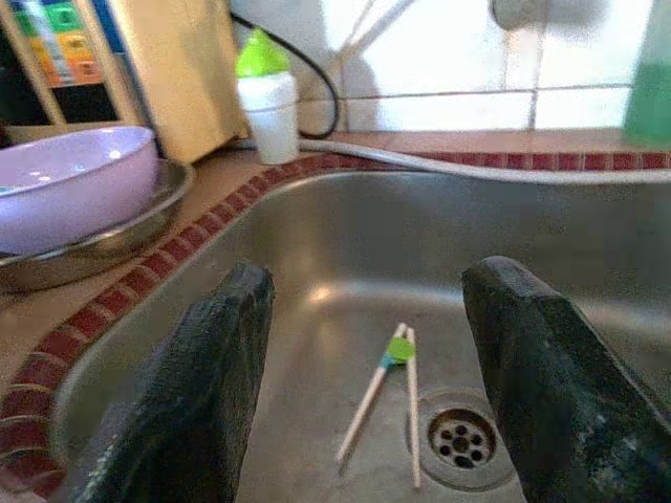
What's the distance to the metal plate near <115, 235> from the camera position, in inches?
10.2 in
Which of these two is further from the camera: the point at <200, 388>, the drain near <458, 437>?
the drain near <458, 437>
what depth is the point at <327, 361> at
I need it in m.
0.399 m
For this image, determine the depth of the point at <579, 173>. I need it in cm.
32.7 cm
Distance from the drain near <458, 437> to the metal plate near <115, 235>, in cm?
29.2 cm
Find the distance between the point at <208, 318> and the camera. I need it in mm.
71 mm
